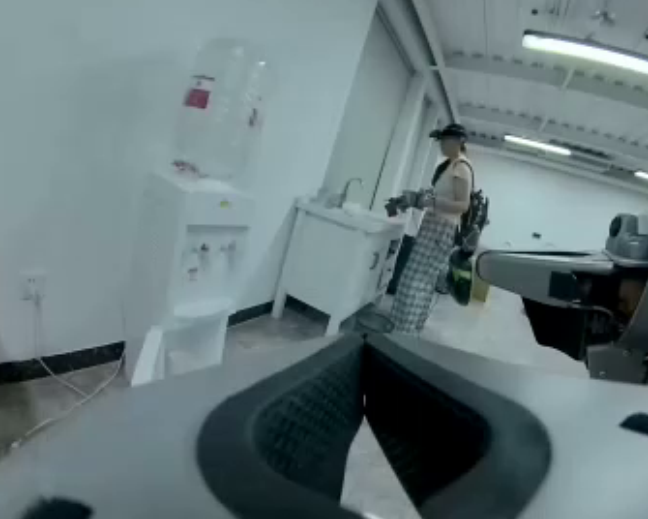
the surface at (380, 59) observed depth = 220 cm
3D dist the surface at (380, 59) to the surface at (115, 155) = 234 cm
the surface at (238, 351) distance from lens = 155 cm
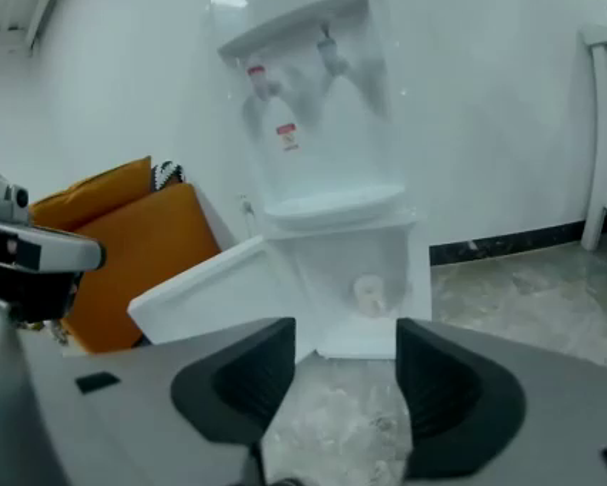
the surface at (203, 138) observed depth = 78 cm
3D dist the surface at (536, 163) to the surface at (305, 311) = 84 cm
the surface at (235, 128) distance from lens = 33 cm
